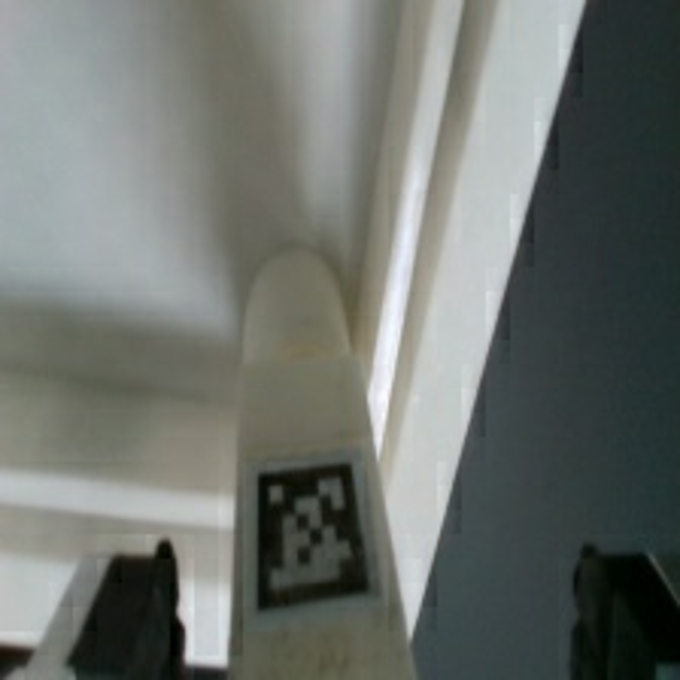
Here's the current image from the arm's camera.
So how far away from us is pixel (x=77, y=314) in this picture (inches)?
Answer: around 5.7 inches
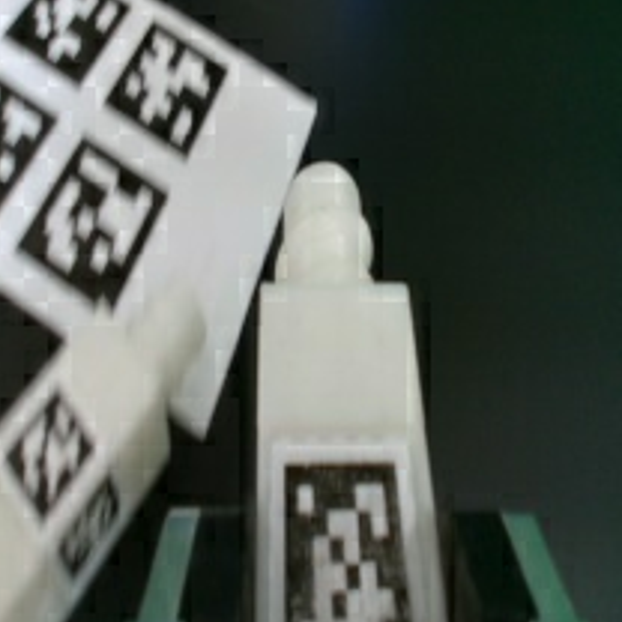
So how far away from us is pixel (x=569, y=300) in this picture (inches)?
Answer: around 9.5 inches
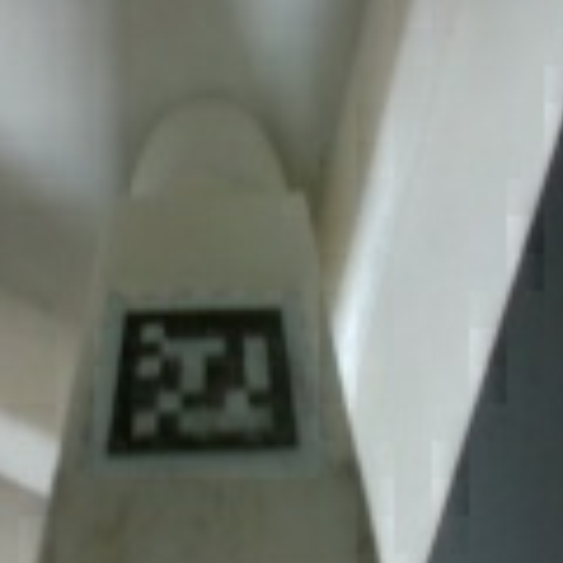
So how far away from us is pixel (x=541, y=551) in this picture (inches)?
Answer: around 6.8 inches
